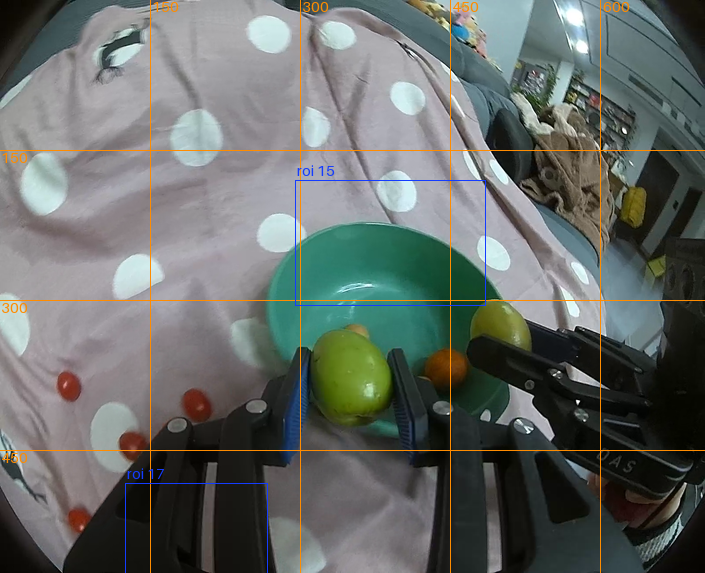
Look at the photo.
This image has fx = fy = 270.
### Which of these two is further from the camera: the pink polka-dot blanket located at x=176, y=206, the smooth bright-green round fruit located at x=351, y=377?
The pink polka-dot blanket.

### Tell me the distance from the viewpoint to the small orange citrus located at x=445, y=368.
22.1 cm.

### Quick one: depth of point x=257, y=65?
24.1 cm.

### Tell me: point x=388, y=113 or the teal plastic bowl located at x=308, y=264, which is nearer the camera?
The teal plastic bowl located at x=308, y=264.

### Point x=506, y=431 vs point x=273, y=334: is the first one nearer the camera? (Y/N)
Y.

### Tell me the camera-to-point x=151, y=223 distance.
24.8 cm.

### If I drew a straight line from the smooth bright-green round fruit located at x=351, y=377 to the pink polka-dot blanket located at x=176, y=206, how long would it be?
30.3 cm.

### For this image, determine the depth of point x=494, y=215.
44.1 cm.

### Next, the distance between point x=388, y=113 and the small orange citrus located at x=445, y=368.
40.5 cm.

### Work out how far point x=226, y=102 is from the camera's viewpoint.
24.4 cm.

